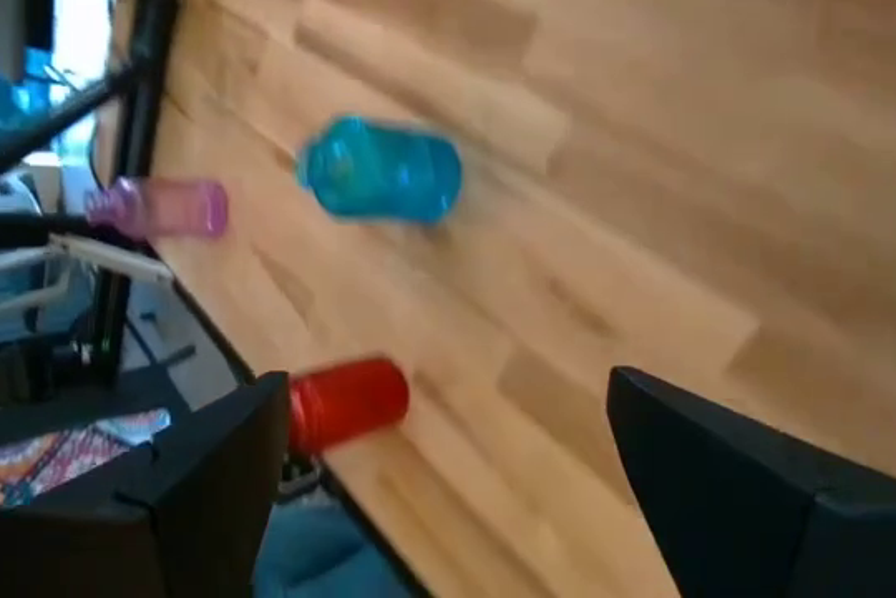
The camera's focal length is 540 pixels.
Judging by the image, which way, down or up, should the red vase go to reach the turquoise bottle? Up
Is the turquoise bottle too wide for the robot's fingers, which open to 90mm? Nope
